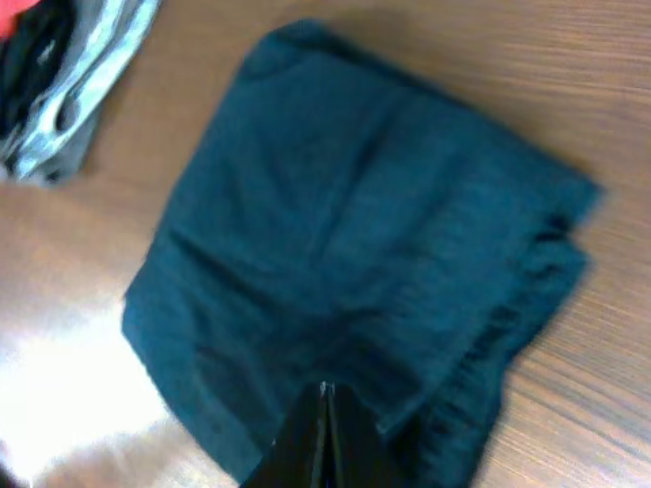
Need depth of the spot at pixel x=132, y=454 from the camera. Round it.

Roughly 38cm from the viewpoint.

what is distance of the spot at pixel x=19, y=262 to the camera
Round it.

The spot at pixel x=19, y=262 sits about 48cm away.

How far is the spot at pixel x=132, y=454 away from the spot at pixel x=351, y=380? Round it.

roughly 24cm

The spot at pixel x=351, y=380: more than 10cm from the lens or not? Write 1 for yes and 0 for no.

1

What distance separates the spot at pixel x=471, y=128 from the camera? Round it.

24cm.

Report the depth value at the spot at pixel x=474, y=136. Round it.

Its depth is about 24cm.

